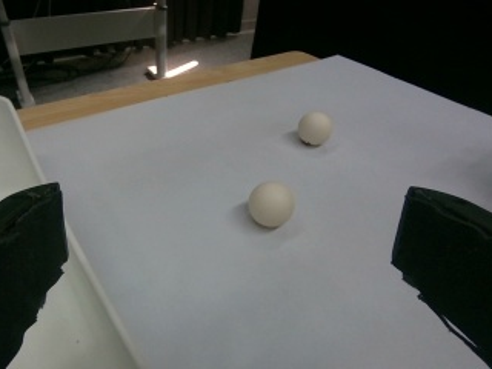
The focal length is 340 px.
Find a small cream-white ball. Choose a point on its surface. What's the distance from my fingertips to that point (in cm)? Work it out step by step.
Where the fingertips would meet: at (226, 207), depth ≈ 11.4 cm
Small cream-white ball: at (271, 200), depth ≈ 28.2 cm
Forward = object depth - fingertip depth = 28.2 - 11.4 = 16.8 cm
Right of the fingertips ≈ 5.2 cm
Down from the fingertips ≈ 0.6 cm
Straight-line distance = √(forward² + right² + down²) = √(16.8² + 5.2² + 0.6²) = 17.6 cm
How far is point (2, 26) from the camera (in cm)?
140.6
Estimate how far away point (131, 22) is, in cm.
177.0
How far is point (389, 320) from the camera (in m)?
0.242
